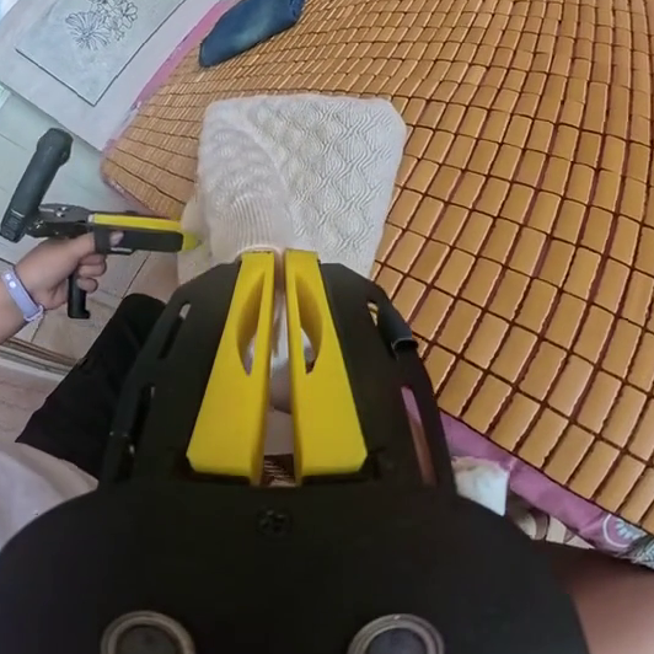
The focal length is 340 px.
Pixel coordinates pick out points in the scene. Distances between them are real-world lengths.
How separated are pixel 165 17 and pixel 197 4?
0.132 meters

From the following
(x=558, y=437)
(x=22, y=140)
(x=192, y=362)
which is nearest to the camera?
(x=192, y=362)

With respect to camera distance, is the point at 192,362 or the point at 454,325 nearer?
the point at 192,362

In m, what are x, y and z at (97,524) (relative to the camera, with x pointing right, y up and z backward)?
(-0.035, -0.035, -0.045)

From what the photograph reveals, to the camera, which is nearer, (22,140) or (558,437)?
(558,437)

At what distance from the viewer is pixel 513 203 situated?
0.858ft

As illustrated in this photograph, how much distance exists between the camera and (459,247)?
27.4cm

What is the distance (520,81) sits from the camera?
0.919 feet

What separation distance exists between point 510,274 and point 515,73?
24.2 centimetres

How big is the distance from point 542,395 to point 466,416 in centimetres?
5.7

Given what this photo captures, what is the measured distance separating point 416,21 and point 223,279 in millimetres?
530

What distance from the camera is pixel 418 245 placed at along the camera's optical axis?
0.946 feet

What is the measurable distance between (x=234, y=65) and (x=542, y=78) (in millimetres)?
618

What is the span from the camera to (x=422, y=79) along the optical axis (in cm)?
33.8

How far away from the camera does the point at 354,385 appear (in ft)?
0.256

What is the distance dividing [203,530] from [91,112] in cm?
123.4

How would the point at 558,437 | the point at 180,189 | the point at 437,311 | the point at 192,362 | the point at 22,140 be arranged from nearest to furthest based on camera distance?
1. the point at 192,362
2. the point at 558,437
3. the point at 437,311
4. the point at 180,189
5. the point at 22,140

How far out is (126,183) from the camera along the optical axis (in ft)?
2.170

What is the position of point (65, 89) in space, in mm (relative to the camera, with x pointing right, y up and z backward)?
(-798, 701, -683)

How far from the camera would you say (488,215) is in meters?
0.270

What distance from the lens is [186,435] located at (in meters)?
0.064

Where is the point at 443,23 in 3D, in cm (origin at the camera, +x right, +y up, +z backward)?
(18.2, 40.1, -34.5)

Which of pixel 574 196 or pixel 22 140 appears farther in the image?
pixel 22 140
